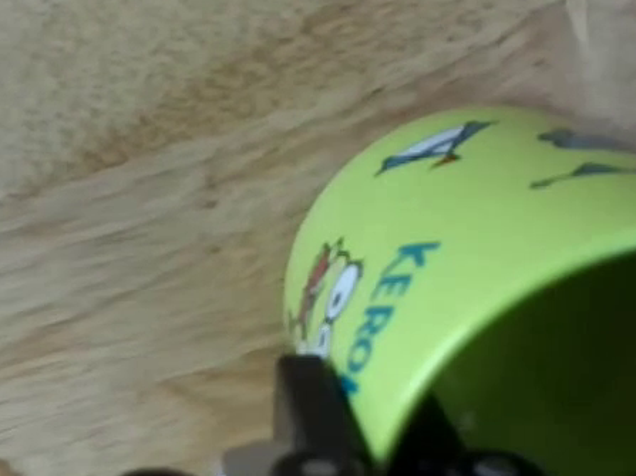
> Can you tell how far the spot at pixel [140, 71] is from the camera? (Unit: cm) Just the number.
21.7
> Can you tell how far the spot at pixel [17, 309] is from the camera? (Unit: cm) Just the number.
22.4
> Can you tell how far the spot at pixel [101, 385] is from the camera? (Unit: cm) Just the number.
23.2
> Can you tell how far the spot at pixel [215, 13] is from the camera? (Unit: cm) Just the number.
21.7
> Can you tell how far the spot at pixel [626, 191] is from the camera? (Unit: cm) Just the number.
15.6
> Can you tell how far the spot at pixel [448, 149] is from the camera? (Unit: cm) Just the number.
19.5
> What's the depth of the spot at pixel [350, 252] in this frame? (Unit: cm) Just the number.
18.5
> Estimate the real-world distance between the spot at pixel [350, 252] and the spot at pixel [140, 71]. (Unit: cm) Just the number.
6.5
